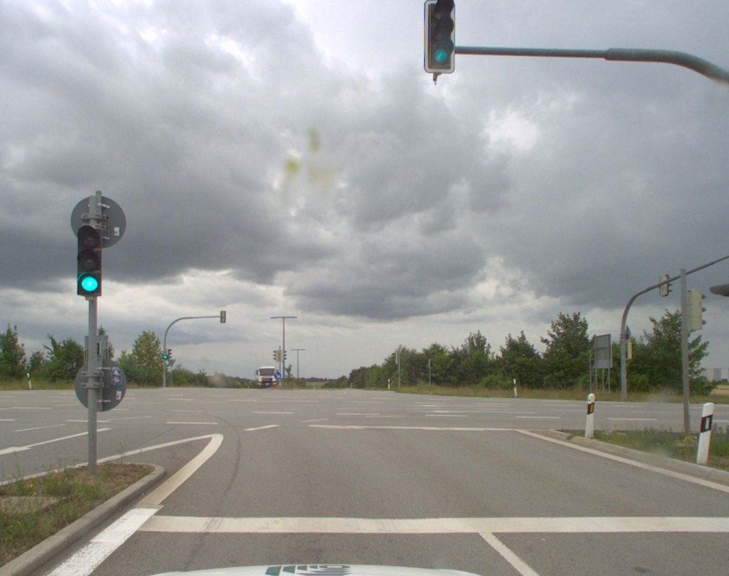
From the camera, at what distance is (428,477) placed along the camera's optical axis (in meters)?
7.32

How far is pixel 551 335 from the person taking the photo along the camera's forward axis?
45683mm

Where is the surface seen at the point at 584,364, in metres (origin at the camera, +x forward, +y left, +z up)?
(41.59, -16.55, -6.02)

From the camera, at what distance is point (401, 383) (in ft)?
131

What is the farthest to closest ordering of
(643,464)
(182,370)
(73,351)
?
(182,370)
(73,351)
(643,464)

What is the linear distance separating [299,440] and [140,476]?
4.74 m

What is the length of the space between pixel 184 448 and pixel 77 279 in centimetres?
426

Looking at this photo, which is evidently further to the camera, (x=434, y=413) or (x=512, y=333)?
(x=512, y=333)

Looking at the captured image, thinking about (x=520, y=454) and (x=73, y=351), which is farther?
(x=73, y=351)

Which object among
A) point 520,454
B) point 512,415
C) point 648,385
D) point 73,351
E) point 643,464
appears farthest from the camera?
point 73,351

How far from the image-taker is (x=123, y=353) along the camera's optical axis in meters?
44.7

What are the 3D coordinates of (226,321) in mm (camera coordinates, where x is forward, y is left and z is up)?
(43593, 12099, -2847)

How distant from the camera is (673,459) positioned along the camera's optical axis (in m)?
8.63

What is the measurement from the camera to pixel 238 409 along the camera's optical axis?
709 inches

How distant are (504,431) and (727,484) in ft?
21.0

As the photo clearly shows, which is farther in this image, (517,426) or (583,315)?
(583,315)

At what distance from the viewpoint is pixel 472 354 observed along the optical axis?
47762 mm

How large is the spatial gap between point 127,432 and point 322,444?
4.90m

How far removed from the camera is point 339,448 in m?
9.93

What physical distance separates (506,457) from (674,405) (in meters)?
19.9

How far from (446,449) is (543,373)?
3707 centimetres

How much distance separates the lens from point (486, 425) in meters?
14.7

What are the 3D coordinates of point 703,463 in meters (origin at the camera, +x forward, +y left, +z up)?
(8.60, -5.29, -2.78)
